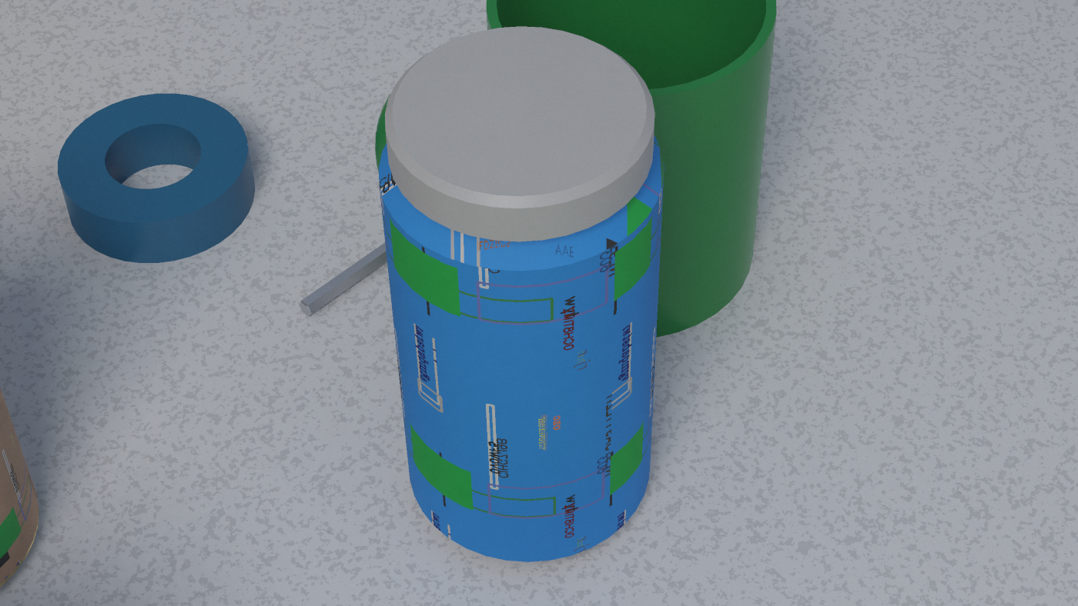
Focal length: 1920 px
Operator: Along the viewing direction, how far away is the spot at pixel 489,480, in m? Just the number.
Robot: 0.520
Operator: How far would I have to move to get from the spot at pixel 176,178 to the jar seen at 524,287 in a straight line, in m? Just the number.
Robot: 0.238
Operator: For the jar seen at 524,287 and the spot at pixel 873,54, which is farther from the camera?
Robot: spot at pixel 873,54
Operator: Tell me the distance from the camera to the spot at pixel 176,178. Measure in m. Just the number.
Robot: 0.662
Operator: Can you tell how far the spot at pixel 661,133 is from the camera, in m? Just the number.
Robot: 0.545
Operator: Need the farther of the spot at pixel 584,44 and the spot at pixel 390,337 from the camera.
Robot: spot at pixel 390,337
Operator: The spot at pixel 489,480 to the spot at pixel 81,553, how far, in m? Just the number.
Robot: 0.127
